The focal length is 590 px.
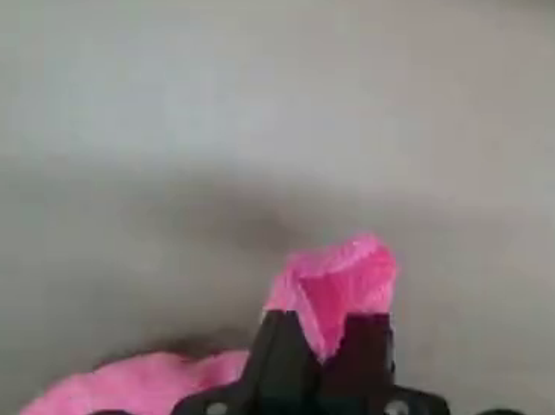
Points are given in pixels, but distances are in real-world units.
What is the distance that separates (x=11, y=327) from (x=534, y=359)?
28.6cm

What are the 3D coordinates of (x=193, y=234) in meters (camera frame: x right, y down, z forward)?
(-0.043, 0.013, 0.321)

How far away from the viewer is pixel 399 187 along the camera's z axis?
1.066 ft

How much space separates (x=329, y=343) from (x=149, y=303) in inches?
8.19

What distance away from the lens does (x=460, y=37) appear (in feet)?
1.05

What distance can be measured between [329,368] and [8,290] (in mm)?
244

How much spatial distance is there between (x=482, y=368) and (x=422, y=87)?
16.8 centimetres

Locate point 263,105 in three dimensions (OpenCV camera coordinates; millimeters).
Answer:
(-7, -55, 317)

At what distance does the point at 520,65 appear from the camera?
32.3 cm

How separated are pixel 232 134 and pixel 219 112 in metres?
0.01

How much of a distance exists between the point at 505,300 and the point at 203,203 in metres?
0.18

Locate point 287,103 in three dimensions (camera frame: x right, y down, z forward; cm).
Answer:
(0.6, -5.7, 31.8)

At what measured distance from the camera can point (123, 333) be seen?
1.061 ft

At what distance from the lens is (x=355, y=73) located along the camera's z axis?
1.044ft

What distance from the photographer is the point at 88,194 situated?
12.47 inches

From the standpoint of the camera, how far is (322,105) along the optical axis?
0.32 meters

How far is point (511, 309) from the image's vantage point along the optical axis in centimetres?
33.4

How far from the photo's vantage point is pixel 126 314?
1.059 ft
